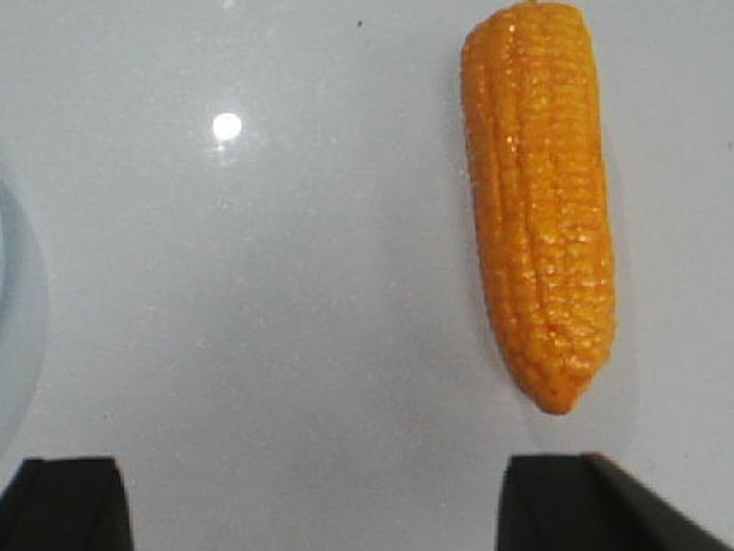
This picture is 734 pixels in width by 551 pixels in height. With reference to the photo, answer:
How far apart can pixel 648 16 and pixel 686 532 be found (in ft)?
0.91

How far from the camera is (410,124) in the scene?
321 millimetres

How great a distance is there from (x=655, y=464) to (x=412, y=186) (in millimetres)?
123

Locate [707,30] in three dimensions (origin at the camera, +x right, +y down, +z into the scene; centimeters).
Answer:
(12.3, -8.9, 32.6)

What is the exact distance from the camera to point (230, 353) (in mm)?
295

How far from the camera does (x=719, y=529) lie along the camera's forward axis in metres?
0.27

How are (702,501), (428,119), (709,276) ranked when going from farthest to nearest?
(428,119), (709,276), (702,501)

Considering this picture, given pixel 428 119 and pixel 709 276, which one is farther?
pixel 428 119

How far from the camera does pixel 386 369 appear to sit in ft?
0.95

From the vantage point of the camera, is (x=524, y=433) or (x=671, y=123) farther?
(x=671, y=123)

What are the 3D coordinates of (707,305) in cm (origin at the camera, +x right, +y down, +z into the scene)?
(11.1, 1.0, 29.1)

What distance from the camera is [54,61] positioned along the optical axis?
0.34 meters

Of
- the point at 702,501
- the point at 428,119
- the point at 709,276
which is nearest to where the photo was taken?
the point at 702,501

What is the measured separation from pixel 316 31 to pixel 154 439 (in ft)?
0.56

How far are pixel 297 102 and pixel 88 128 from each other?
3.28 inches

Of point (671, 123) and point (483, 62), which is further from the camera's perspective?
point (671, 123)

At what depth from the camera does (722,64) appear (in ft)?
1.05

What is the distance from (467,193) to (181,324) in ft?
0.37

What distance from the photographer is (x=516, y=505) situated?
0.10 meters

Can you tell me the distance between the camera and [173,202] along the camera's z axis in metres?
0.32

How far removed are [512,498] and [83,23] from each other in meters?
0.30

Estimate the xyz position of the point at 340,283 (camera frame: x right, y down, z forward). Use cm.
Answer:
(-1.0, 0.3, 30.1)

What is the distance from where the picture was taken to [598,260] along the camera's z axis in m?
0.26
